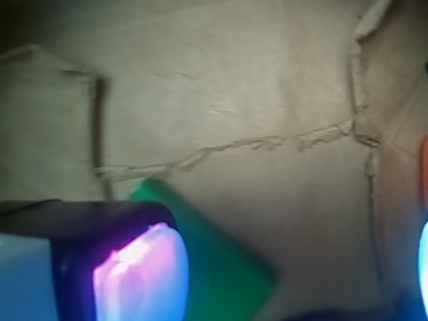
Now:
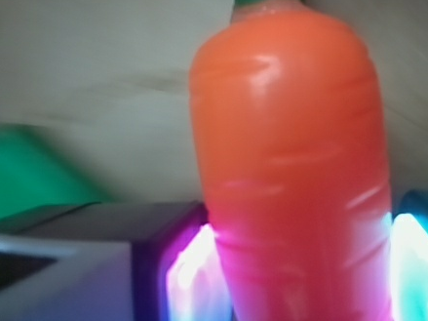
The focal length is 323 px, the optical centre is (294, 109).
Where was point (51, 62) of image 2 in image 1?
[165, 121]
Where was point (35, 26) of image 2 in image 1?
[150, 92]
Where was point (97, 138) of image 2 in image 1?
[204, 179]
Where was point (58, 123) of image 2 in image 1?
[172, 168]
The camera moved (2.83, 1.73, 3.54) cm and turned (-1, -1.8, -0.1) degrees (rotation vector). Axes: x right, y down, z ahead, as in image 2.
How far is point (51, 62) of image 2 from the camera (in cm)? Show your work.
Same point in image 1: (165, 121)
Lens distortion: too large to triangulate
Depth ≈ 9.7 cm
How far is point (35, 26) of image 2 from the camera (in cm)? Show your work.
Same point in image 1: (150, 92)
Lens distortion: too large to triangulate
Depth ≈ 9.7 cm
